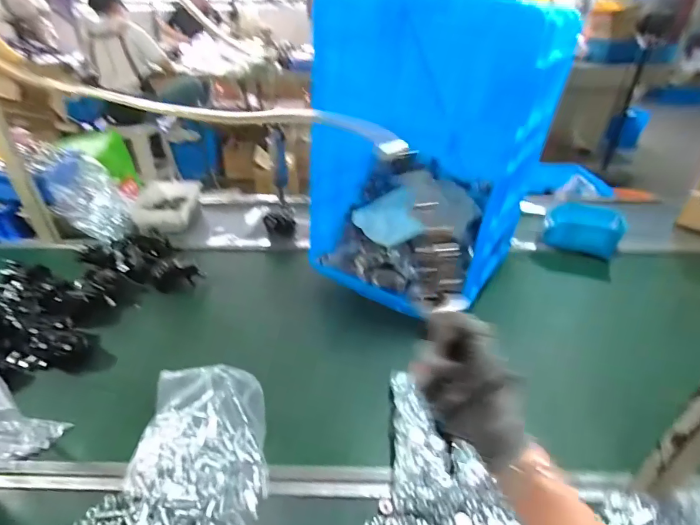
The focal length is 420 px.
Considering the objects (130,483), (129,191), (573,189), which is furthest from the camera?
(129,191)

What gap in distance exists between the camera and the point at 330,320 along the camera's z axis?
2.978 ft

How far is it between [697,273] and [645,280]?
121mm

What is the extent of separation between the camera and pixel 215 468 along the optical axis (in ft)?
1.859

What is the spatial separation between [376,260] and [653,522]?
61.1cm

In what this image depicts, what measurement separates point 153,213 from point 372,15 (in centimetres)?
71.8

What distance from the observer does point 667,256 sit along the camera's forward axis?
3.397ft

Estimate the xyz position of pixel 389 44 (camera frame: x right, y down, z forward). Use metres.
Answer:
(0.081, -0.444, 0.906)

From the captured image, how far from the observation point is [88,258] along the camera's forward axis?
0.993 m

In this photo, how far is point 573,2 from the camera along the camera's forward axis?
829 millimetres

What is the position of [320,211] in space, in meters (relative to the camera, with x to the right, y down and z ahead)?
(-0.066, -0.109, 0.933)

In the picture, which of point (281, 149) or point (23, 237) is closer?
point (281, 149)

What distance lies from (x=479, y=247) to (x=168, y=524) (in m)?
0.635

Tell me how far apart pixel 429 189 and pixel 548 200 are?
0.715 m

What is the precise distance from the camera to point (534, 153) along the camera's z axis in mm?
872

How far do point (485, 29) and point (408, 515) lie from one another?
853 millimetres

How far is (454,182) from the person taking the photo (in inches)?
36.61

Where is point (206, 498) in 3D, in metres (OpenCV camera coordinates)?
(-0.193, 0.317, 0.540)

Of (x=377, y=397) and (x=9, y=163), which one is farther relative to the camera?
(x=9, y=163)

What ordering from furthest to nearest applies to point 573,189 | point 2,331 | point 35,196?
point 573,189
point 35,196
point 2,331

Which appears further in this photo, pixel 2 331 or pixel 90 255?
pixel 90 255

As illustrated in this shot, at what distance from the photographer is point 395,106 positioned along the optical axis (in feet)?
3.138

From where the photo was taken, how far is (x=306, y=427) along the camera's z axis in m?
0.847
